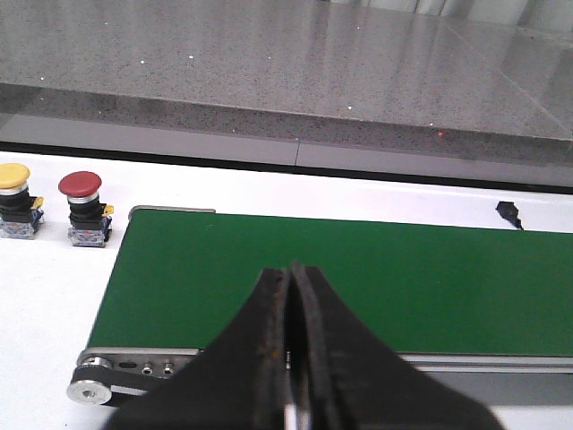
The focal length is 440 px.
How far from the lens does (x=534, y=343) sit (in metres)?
0.350

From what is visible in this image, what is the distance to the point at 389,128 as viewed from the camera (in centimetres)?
58.7

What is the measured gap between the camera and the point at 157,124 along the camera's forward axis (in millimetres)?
574

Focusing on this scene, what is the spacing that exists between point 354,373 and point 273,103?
538 millimetres

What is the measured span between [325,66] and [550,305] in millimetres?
486

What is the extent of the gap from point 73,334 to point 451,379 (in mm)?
335

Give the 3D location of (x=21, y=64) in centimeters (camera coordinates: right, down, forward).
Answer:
(-34.8, -17.0, 57.8)

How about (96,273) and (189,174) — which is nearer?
(96,273)

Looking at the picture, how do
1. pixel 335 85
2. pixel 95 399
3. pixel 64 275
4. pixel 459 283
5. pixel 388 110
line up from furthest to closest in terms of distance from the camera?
1. pixel 335 85
2. pixel 388 110
3. pixel 64 275
4. pixel 459 283
5. pixel 95 399

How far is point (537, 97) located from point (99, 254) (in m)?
0.700

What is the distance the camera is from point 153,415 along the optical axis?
0.055 metres

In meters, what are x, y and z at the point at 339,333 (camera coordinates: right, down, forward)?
(0.010, 0.026, 0.082)

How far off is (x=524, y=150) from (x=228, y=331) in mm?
640

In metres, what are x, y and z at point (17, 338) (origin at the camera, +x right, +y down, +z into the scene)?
(-0.228, 0.121, 0.374)

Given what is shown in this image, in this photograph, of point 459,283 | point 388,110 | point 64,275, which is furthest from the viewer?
point 388,110

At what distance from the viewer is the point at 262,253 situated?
1.295ft

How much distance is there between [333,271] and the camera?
15.28 inches

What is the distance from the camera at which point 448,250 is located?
43.0 centimetres

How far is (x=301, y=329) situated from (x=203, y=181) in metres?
0.502

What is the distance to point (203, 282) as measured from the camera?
36.0 cm

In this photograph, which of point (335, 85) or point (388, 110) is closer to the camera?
point (388, 110)

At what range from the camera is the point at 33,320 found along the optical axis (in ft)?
1.279

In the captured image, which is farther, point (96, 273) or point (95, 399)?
point (96, 273)
